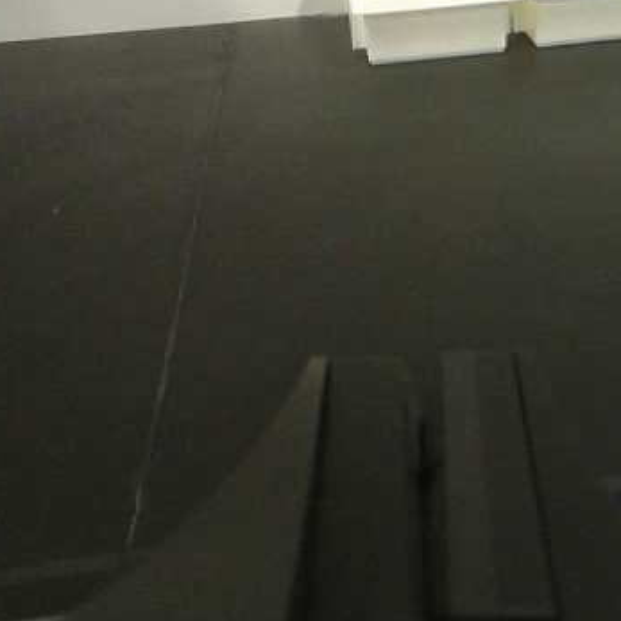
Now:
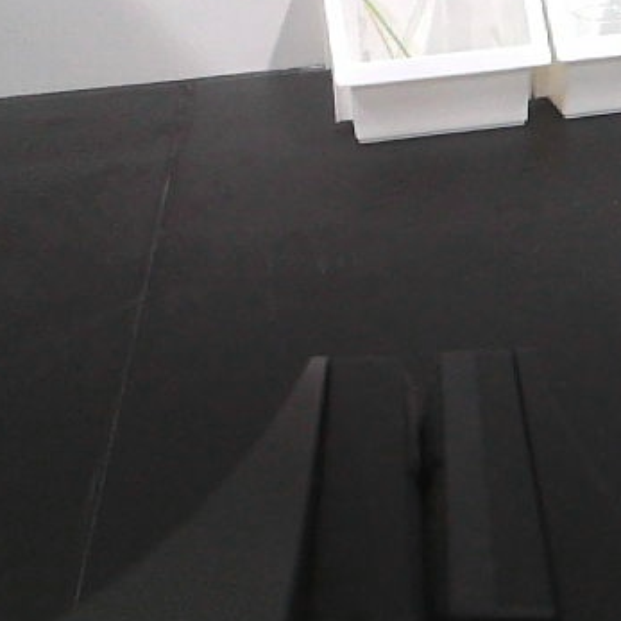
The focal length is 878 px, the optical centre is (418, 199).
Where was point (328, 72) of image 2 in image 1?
[346, 14]
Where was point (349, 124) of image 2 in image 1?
[364, 51]
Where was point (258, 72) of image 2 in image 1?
[290, 17]
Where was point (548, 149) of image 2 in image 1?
[520, 67]
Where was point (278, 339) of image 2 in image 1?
[308, 179]
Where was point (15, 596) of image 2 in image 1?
[141, 301]
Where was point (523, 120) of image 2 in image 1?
[502, 48]
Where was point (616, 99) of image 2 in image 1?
[578, 31]
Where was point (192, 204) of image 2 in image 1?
[240, 104]
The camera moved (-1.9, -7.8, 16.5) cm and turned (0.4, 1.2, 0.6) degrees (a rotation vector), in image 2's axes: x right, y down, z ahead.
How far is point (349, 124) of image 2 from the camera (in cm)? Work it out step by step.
Match in image 1: (364, 51)
Lens distortion: small
With the camera's turn undone = (364, 51) rotated by (-0.4, -1.2, -0.6) degrees = (344, 58)
Parallax in y = 58 - 124 = -66 px
Pixels from centre = 58 - 199 = -141 px
Depth = (focal length * move down - pixels from centre * move ahead) / parallax = (878 * (-7.8) - (-141) * 16.5) / (-66) = (-6848.4 - (-2326.5)) / (-66) = -4521.9 / (-66) = 68.5 cm
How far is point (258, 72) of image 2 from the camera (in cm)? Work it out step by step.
Match in image 1: (290, 17)
Lens distortion: small
With the camera's turn undone = (290, 17) rotated by (-0.4, -1.2, -0.6) degrees = (269, 24)
Parallax in y = 24 - 72 = -48 px
Pixels from centre = 24 - 199 = -175 px
Depth = (focal length * move down - pixels from centre * move ahead) / parallax = (878 * (-7.8) - (-175) * 16.5) / (-48) = (-6848.4 - (-2887.5)) / (-48) = -3960.9 / (-48) = 82.5 cm
